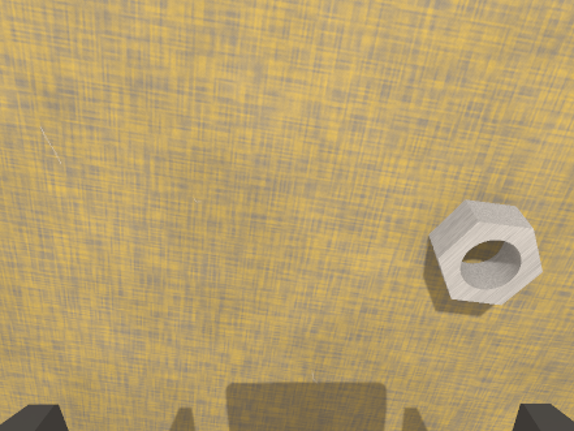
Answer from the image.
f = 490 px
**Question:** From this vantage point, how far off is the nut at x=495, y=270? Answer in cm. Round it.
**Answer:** Close to 18 centimetres.

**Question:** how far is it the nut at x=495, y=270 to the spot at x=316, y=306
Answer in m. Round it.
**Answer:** My estimate is 0.07 metres.

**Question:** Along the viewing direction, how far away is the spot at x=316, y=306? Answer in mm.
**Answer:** 200 millimetres from the camera.

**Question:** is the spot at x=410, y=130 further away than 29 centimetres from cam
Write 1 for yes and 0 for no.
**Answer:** 0

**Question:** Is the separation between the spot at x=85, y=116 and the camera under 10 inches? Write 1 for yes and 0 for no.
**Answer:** 1

